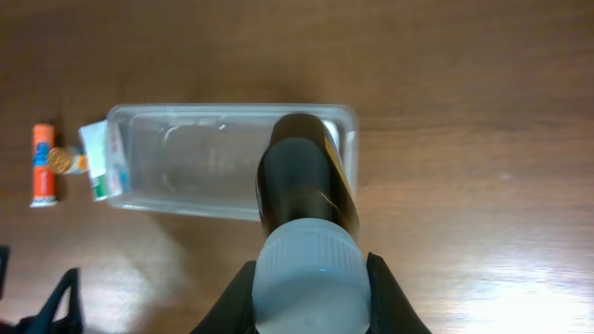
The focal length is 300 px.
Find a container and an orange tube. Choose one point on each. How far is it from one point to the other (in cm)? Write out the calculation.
Container: at (184, 148), depth ≈ 47.9 cm
Orange tube: at (44, 179), depth ≈ 50.8 cm
Difference in the image plane ≈ 25.6 cm
Depth difference = 50.8 - 47.9 = 2.9 cm
Distance = √(difference in the image plane² + depth difference²) = √(25.6² + 2.9²) = 25.8 cm
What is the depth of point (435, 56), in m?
0.40
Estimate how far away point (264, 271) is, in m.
0.08
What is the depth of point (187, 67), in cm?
47.7
